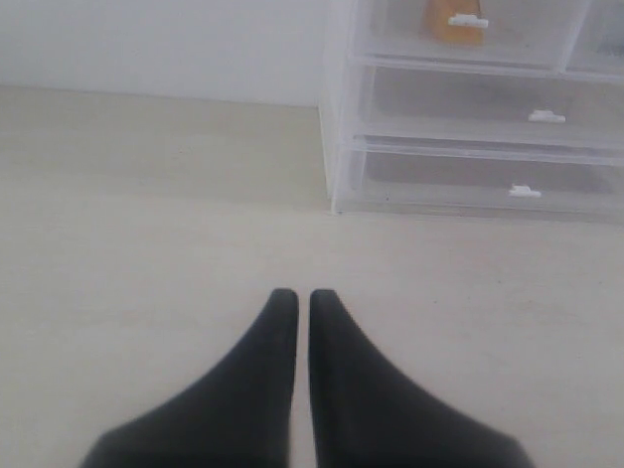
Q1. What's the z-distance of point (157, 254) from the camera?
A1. The image puts point (157, 254) at a depth of 382 mm.

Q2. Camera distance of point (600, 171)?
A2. In this image, the depth of point (600, 171) is roughly 456 mm.

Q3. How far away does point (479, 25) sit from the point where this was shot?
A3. Judging by eye, point (479, 25) is 350 mm from the camera.

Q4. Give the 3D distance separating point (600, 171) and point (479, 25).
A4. The estimated distance from point (479, 25) to point (600, 171) is 203 mm.

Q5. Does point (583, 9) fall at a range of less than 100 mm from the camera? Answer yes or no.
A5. no

